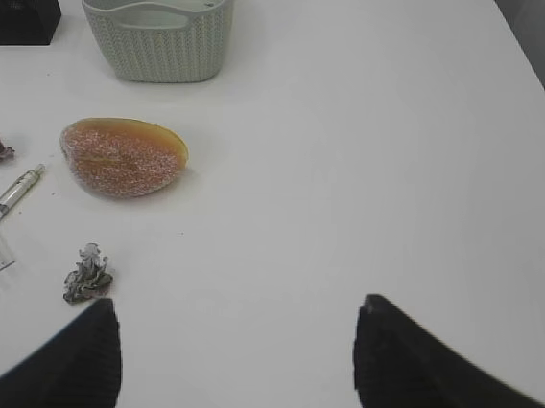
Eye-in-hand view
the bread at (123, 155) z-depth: 15.4 inches.
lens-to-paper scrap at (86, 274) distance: 14.1 inches.
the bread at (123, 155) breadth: 2.8 inches.
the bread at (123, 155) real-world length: 4.1 inches.
